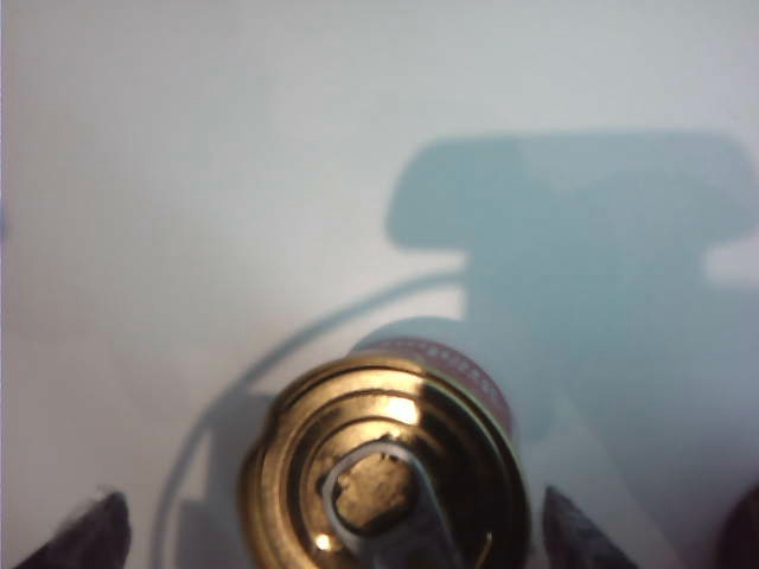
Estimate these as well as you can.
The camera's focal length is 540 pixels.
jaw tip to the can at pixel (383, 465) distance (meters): 0.010
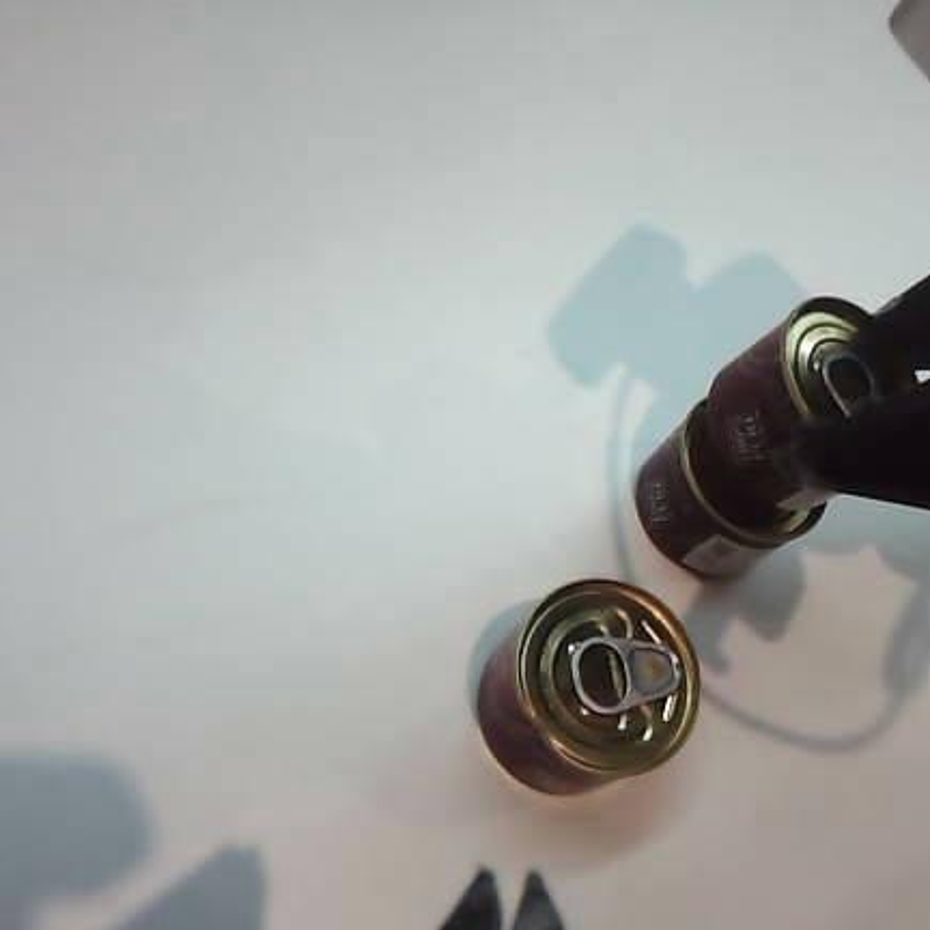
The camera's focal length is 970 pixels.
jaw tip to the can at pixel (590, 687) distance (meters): 0.161
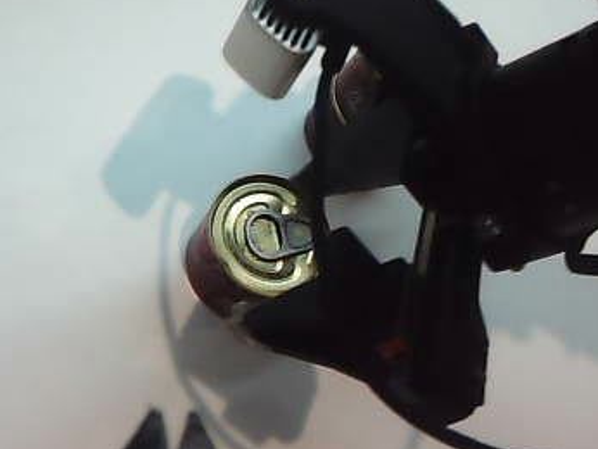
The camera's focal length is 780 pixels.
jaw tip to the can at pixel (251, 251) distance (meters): 0.220
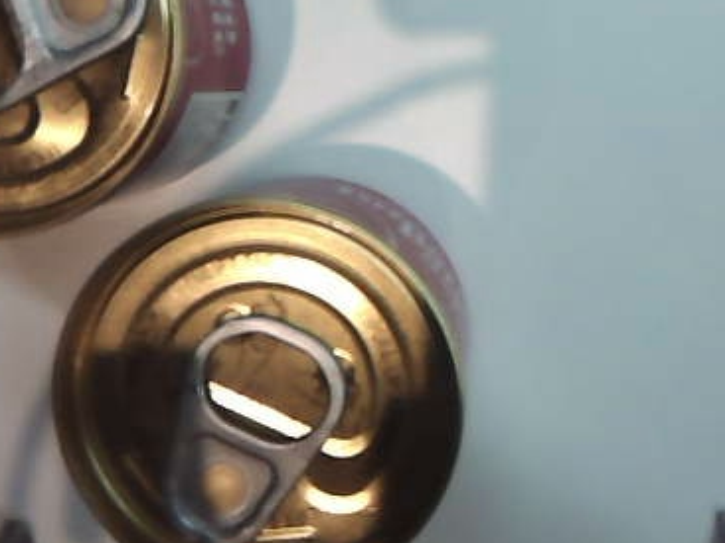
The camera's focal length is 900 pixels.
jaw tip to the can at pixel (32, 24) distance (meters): 0.075
